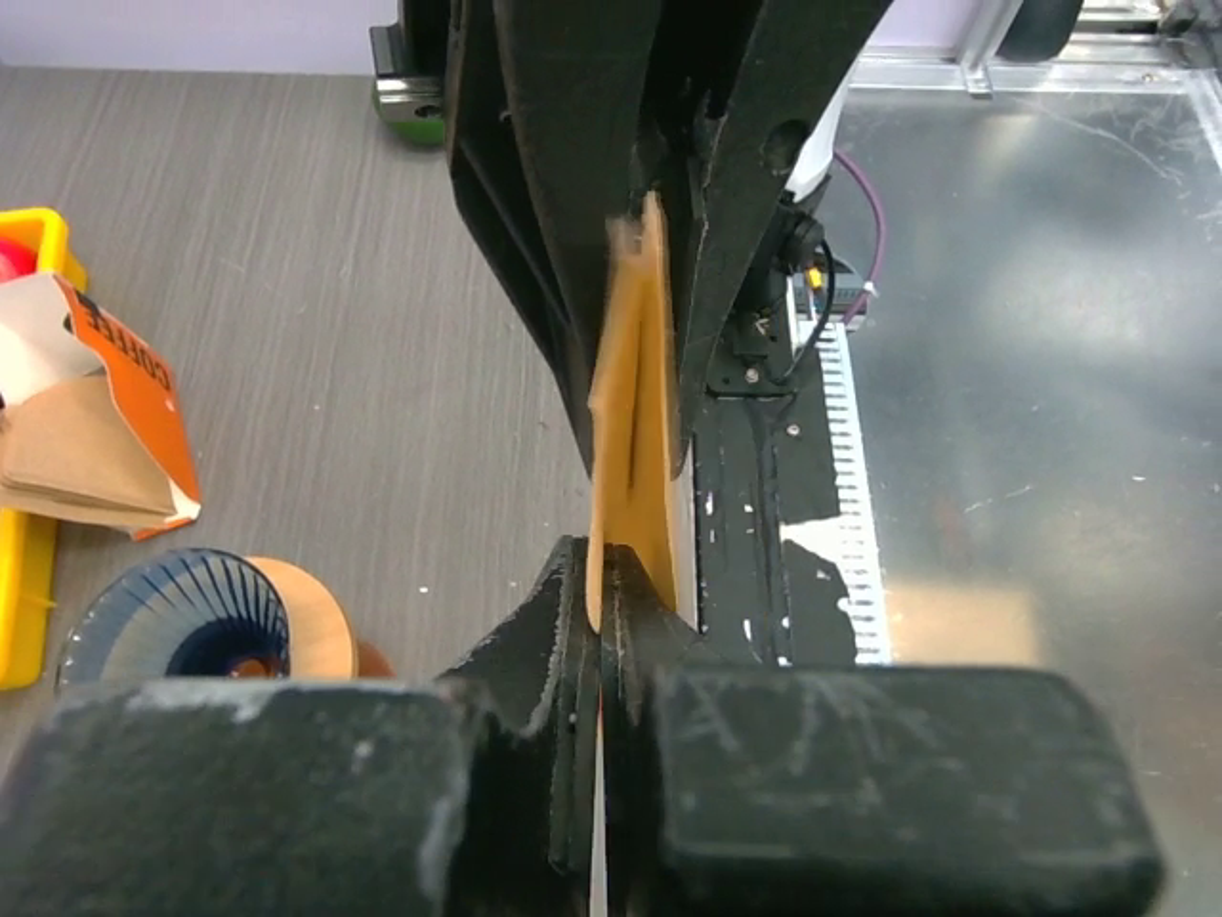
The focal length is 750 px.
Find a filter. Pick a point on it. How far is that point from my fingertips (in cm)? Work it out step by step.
Where the fingertips would meet: at (595, 554), depth: about 14.9 cm
Filter: at (188, 612), depth: about 35.7 cm
Ahead = object depth - fingertip depth = 35.7 - 14.9 = 20.8 cm
Right of the fingertips: about -20.0 cm
Down from the fingertips: about 5.4 cm
Total distance = sqrt(ahead^2 + right^2 + down^2) = sqrt(20.8^2 + (-20.0)^2 + 5.4^2) = 29.4 cm
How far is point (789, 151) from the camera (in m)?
0.126
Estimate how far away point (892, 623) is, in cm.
51.7
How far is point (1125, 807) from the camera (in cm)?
3.2
